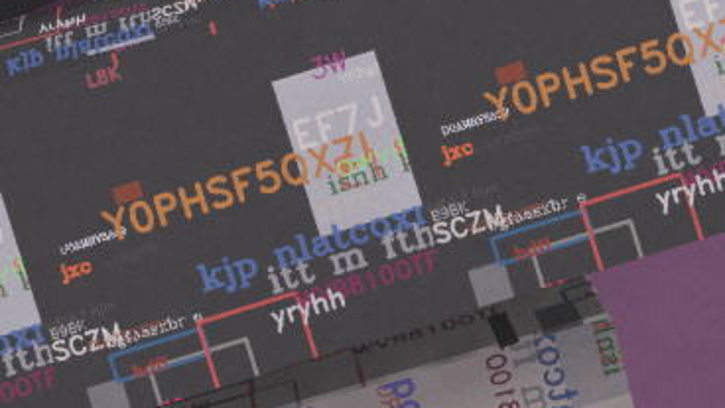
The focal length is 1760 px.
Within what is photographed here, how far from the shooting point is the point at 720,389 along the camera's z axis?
0.59 m

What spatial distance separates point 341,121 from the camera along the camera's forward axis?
0.31 m

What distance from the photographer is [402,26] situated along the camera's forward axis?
1.025 ft

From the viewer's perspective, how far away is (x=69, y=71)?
1.015 ft
